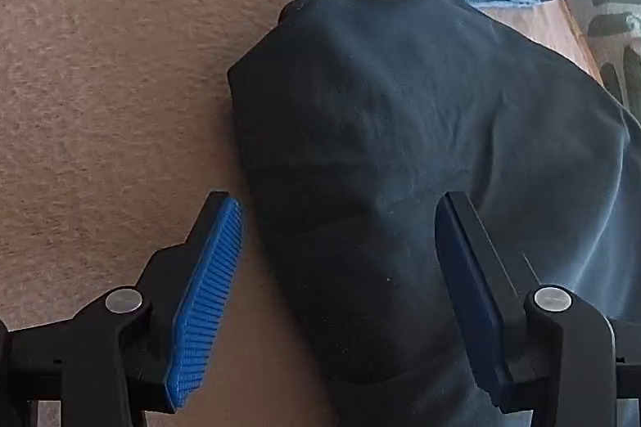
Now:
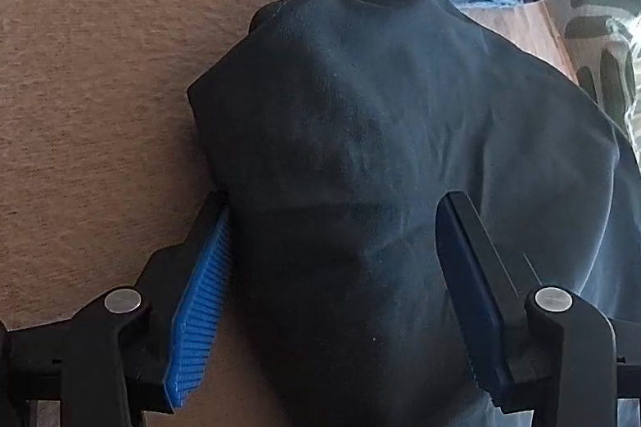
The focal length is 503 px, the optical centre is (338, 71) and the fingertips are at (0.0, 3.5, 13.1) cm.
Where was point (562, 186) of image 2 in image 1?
[571, 163]
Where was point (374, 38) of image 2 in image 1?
[384, 27]
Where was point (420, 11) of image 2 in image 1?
[426, 3]
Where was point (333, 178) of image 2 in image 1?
[348, 142]
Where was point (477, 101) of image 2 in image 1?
[487, 86]
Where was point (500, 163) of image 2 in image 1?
[510, 139]
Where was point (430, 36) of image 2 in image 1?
[437, 25]
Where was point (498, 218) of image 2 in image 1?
[509, 190]
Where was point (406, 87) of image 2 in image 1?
[415, 69]
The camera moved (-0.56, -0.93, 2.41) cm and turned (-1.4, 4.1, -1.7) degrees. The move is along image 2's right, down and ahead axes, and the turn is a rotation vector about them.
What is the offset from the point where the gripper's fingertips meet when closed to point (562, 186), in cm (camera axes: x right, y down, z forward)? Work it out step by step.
Match in image 1: (571, 163)
Lens distortion: noticeable, but triangulation still works here
Corrected for the turn = (571, 163) rotated by (1.4, -4.1, 1.7) degrees = (525, 154)
Parallax in x = 525 - 562 = -37 px
Pixels from centre = 525 - 338 = 187 px
Depth = (focal length · move right - pixels from centre · move ahead) / parallax = (503 · (-0.56) - 187 · 2.41) / (-37) = (-281.68 - 450.67) / (-37) = -732.35 / (-37) = 19.8 cm
Right of the camera ≈ 9.7 cm
Down from the camera ≈ 5.0 cm
Offset = (right, down, depth) - fingertips = (9.7, 5.0, 19.8) - (0.0, 3.5, 13.1) = (9.7, 1.5, 6.7) cm
Between the fingers? no
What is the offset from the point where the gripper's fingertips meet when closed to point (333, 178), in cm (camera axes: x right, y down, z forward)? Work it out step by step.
Match in image 1: (348, 142)
Lens distortion: small
Corrected for the turn = (348, 142) rotated by (1.4, -4.1, 1.7) degrees = (310, 129)
Parallax in y = 129 - 178 = -49 px
Pixels from centre = 129 - 71 = 58 px
Depth = (focal length · move down - pixels from centre · move ahead) / parallax = (503 · (-0.93) - 58 · 2.41) / (-49) = (-467.79 - 139.78) / (-49) = -607.57 / (-49) = 12.4 cm
Right of the camera = (x - centre x) · depth / focal length = (333 - 338) · 12.4 / 503 = -0.1 cm
Down from the camera = (y - centre y) · depth / focal length = (178 - 71) · 12.4 / 503 = 2.6 cm
Offset = (right, down, depth) - fingertips = (-0.1, 2.6, 12.4) - (0.0, 3.5, 13.1) = (-0.1, -0.9, -0.7) cm
Between the fingers? yes
